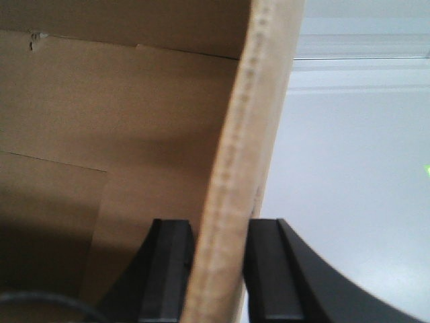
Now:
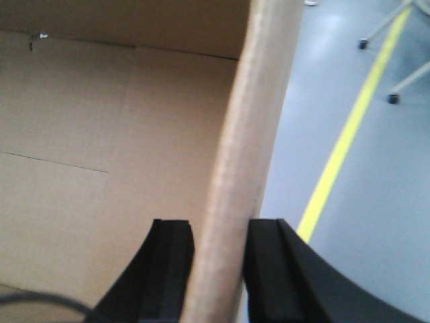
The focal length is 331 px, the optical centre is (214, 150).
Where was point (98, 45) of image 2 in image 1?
[99, 45]
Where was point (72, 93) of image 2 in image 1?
[73, 93]
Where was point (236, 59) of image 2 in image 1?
[236, 59]
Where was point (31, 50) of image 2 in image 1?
[31, 49]
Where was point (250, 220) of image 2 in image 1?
on the gripper
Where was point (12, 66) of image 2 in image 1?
[13, 66]
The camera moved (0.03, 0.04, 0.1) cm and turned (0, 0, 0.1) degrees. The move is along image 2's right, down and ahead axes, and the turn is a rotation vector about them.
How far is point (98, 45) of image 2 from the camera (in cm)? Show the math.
In image 1: (99, 45)
Lens distortion: small
With the camera's turn undone = (99, 45) rotated by (0, 0, -0.1) degrees = (99, 45)
Parallax in x = 99 - 98 = 1 px, too small to triangulate
Depth by eye ~ 33.3 cm
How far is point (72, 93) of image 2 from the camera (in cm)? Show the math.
In image 1: (73, 93)
Lens distortion: small
With the camera's turn undone = (73, 93) rotated by (0, 0, -0.1) degrees = (73, 93)
Parallax in x = 73 - 72 = 1 px, too small to triangulate
Depth by eye ~ 34.0 cm
